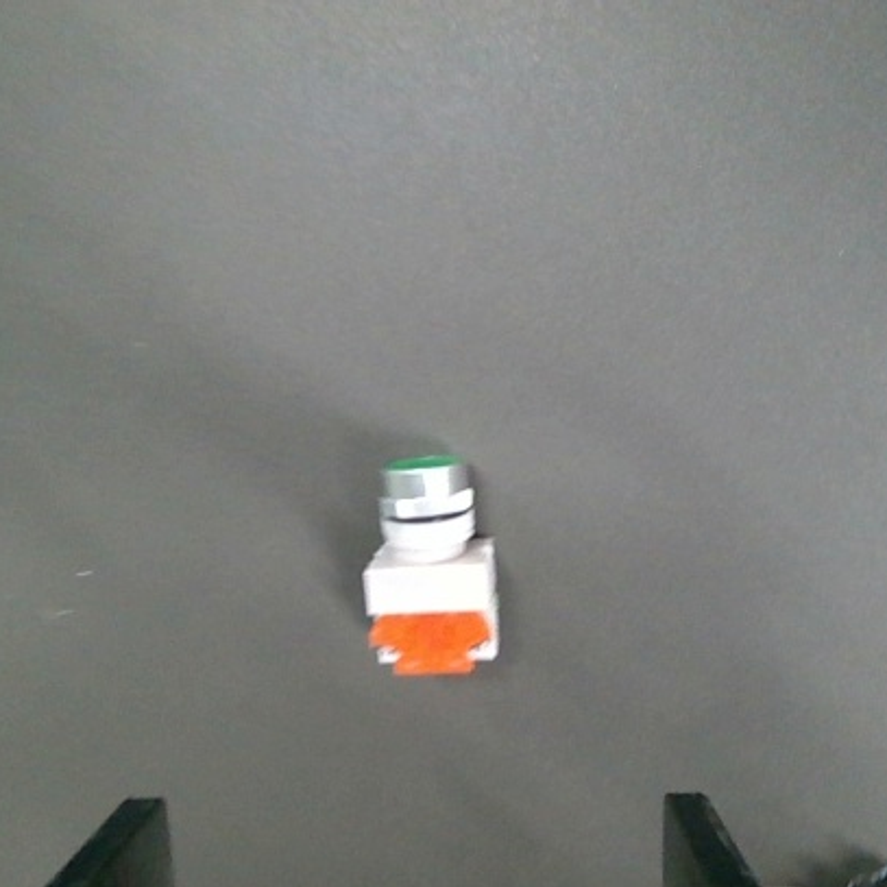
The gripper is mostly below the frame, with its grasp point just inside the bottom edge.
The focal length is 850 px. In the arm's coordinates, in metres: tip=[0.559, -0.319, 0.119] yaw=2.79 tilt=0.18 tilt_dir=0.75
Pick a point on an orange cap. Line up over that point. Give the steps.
Orange cap: pixel (430, 589)
Going straight down, the gripper lands at: (464, 659)
Offset right in the picture ~ -0.010 m
Offset up in the picture ~ 0.022 m
Picture right, in the arm's axes = (cos(yaw), sin(yaw)) = (cos(2.79), sin(2.79)) = (-0.939, 0.344)
Picture up, in the arm's axes = (-sin(yaw), cos(yaw)) = (-0.344, -0.939)
Move = offset right * picture right + offset up * picture up = -0.010 * (-0.939, 0.344) + 0.022 * (-0.344, -0.939) = (0.002, -0.024) m
Target = tip + move = (0.559, -0.319) + (0.002, -0.024) = (0.561, -0.343) m
Length of the move = sqrt(0.002**2 + (-0.024)**2) = 0.024 m
Lined up already (within 0.02 m)? 0.024 >= 0.02, so no
